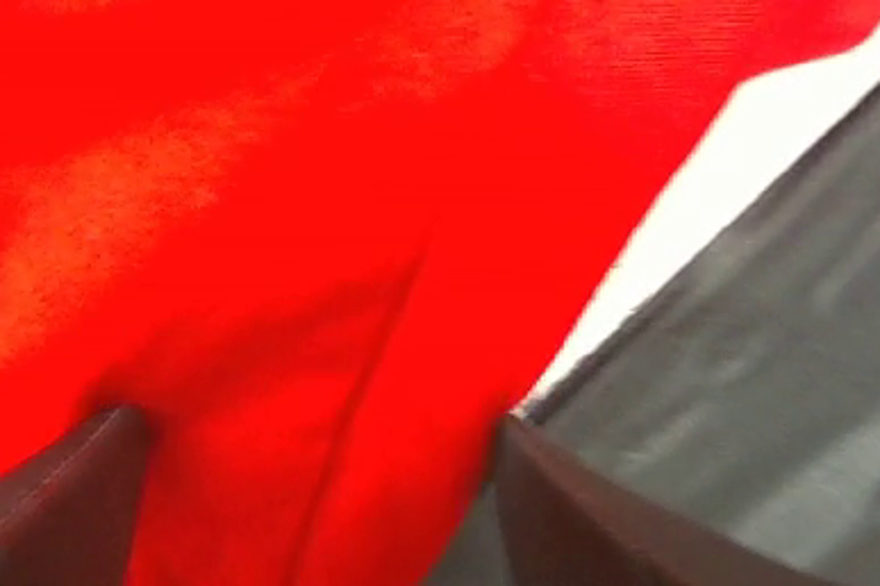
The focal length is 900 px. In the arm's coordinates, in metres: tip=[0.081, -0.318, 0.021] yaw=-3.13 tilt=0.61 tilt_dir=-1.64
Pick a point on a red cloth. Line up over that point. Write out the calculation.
Red cloth: at (237, 103)
Spot straight below the gripper: (308, 417)
Error right in the image ≈ -0.011 m
Error up in the image ≈ 0.053 m
Image right, in the arm's axes = (cos(yaw), sin(yaw)) = (cos(-3.13), sin(-3.13)) = (-1.000, -0.012)
Image up, in the arm's axes = (-sin(yaw), cos(yaw)) = (0.012, -1.000)
Move = error right · image right + error up · image up = -0.011 · (-1.000, -0.012) + 0.053 · (0.012, -1.000) = (0.012, -0.053) m
Goal = tip + move = (0.081, -0.318) + (0.012, -0.053) = (0.093, -0.371) m
Distance to move = √(0.012² + (-0.053)²) = 0.054 m
Lined up before moving (within 0.02 m)? 0.054 ≥ 0.02, so no
